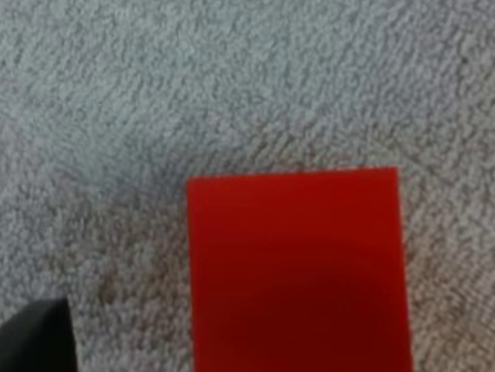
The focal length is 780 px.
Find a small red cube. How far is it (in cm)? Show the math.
Pixel: (299, 280)
Edges: (191, 288), (404, 277)
Apparent span = √((404 − 191)² + (288 − 277)²) = 213 px
Real span ≈ 3.8 cm
Distance = focal length × real span / apparent span = 780 × 3.8 / 213 = 13.9 cm
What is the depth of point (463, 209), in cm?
17.6
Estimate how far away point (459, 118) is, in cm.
17.8
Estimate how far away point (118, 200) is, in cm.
17.9
